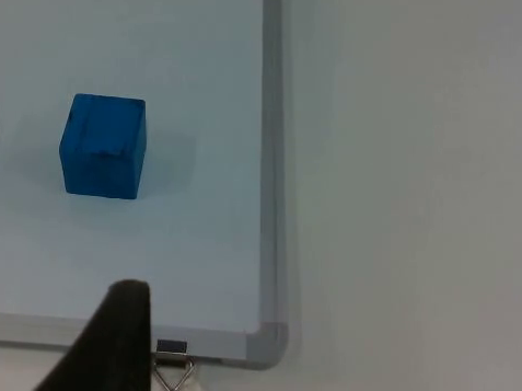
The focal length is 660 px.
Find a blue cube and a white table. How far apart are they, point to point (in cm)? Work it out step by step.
Blue cube: pixel (105, 146), depth ≈ 42.5 cm
White table: pixel (410, 140), depth ≈ 50.0 cm
Offset in the image plane ≈ 22.0 cm
Depth offset = 50.0 - 42.5 = 7.5 cm
Distance = √(offset in the image plane² + depth offset²) = √(22.0² + 7.5²) = 23.2 cm
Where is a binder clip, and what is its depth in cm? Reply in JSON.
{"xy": [172, 352], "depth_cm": 38.4}
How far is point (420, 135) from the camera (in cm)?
50.4
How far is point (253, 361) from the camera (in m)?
0.385
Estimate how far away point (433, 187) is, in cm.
47.2
